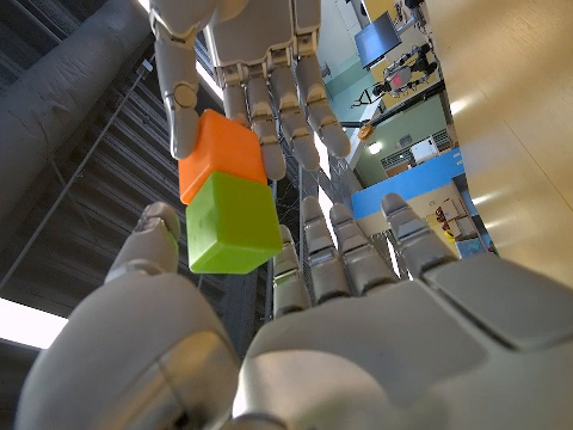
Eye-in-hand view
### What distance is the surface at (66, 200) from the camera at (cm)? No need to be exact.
It's roughly 218 cm from the lens.

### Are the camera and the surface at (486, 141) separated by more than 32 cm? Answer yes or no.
Yes

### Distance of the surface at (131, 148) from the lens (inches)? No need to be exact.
114 in from the camera.

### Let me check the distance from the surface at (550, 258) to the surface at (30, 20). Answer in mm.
Best guess: 3574 mm.

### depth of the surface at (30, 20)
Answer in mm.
2175 mm from the camera.

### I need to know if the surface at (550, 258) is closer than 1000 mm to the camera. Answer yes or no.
Yes

